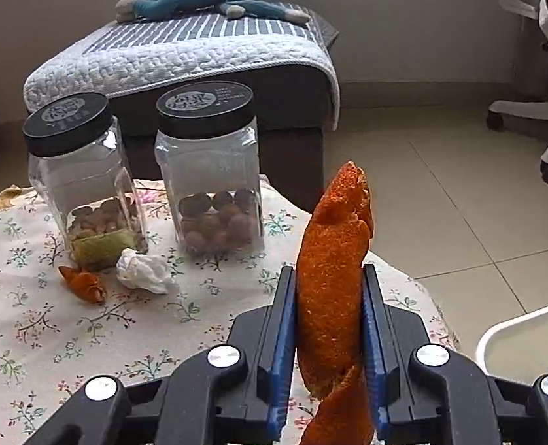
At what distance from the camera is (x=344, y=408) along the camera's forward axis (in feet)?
0.311

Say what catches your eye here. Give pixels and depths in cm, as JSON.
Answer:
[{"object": "small orange peel", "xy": [83, 283], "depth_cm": 37.0}, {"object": "crumpled white tissue", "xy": [145, 270], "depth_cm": 36.4}, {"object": "floral table", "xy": [10, 357], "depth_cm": 32.0}]

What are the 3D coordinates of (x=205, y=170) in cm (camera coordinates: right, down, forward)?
(-6.2, -4.5, 35.7)

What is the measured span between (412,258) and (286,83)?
1.375ft

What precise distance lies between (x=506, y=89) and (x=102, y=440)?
160.5 cm

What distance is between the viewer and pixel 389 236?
815 millimetres

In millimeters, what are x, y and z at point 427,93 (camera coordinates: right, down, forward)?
(526, -445, 1274)

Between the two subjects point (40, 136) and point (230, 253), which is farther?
point (230, 253)

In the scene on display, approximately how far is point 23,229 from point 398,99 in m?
1.198

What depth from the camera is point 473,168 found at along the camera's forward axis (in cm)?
99.3

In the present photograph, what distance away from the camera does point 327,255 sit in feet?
0.350

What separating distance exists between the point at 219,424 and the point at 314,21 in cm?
94.5

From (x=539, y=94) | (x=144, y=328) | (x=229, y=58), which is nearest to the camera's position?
(x=144, y=328)

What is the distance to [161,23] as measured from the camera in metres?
0.789

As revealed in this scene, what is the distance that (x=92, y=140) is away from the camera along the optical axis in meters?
0.332

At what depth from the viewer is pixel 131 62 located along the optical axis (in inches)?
23.92

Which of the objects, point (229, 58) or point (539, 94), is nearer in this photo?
point (229, 58)

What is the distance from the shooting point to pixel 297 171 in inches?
28.49
